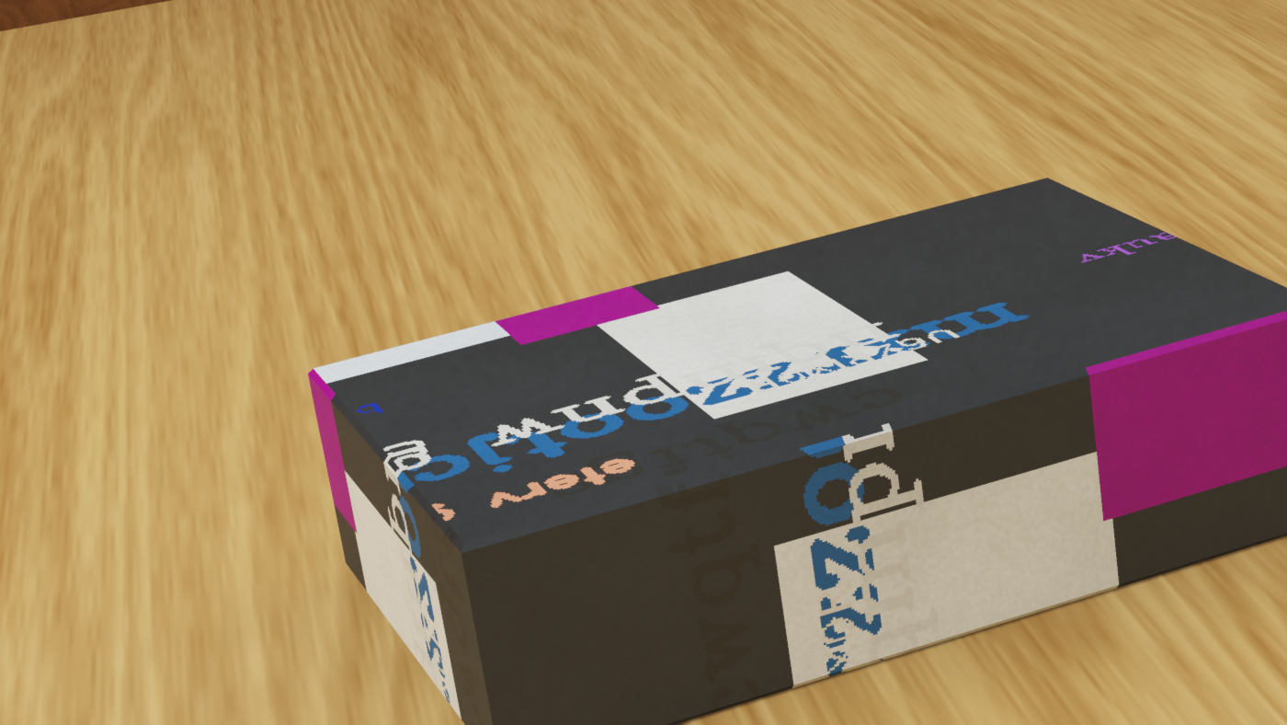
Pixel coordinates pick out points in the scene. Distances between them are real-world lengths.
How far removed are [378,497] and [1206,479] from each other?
0.357 ft

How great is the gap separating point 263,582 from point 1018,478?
0.385 feet

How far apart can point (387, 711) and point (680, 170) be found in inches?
9.13

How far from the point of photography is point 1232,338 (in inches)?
14.27

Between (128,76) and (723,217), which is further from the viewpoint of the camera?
(128,76)

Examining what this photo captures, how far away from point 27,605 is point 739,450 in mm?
126

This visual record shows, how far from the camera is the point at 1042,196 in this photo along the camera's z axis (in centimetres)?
42.5

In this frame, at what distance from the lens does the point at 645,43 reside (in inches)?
26.91

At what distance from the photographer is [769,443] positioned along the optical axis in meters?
0.348

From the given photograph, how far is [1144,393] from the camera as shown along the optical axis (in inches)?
14.18

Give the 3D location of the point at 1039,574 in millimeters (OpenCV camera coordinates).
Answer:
(51, 27, 362)

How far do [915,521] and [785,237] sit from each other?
178mm

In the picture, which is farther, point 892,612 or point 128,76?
point 128,76

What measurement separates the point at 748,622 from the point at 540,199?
0.236 meters

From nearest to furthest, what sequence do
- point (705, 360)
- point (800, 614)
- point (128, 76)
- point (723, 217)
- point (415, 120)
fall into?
point (800, 614) < point (705, 360) < point (723, 217) < point (415, 120) < point (128, 76)

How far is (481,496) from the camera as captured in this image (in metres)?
0.346

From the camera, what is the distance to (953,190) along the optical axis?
538 millimetres

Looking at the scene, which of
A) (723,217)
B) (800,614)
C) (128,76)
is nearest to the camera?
(800,614)

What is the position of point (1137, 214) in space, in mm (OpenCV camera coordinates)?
(89, -27, 509)

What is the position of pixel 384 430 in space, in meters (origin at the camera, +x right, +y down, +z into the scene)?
(-0.034, 0.009, 0.373)

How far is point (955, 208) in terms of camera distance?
425 mm

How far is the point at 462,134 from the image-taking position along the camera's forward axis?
24.76 inches

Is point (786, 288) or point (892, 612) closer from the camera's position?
point (892, 612)
